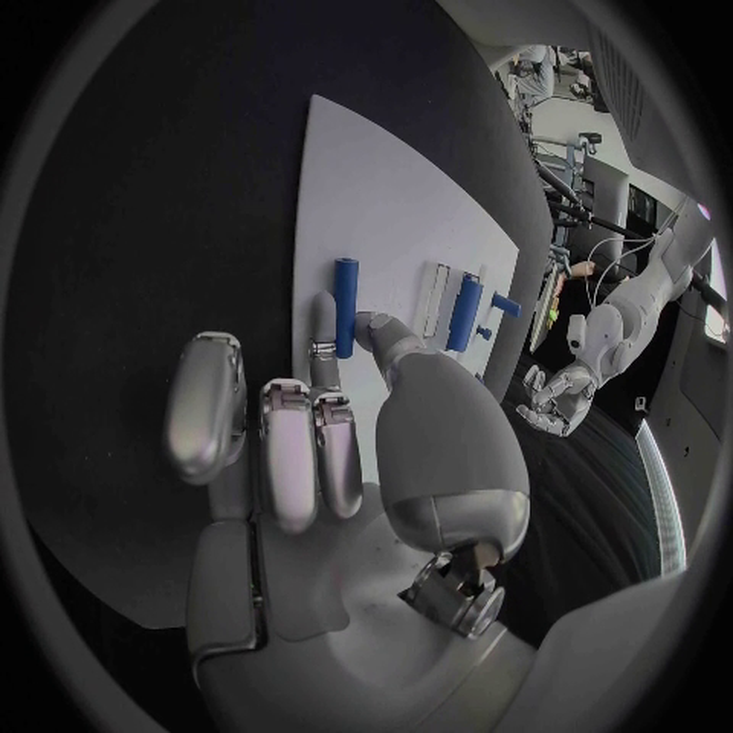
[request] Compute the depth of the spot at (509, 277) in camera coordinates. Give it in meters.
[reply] 0.290m
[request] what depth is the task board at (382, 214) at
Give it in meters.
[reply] 0.124m
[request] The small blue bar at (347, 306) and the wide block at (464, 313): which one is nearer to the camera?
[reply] the small blue bar
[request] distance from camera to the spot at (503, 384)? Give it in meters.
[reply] 0.579m
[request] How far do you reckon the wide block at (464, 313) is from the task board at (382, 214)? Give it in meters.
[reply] 0.111m
